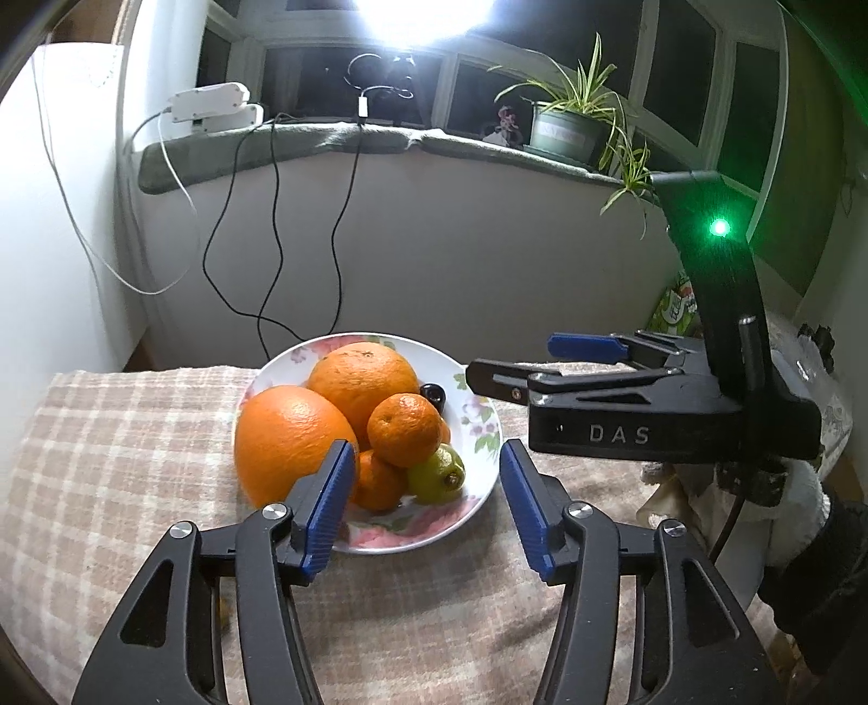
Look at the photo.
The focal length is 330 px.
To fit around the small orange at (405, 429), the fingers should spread 3.7 centimetres.
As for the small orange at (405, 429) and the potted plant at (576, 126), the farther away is the potted plant.
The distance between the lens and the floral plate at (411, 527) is 16.3 centimetres.
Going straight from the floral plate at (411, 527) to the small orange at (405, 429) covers 5.5 centimetres.
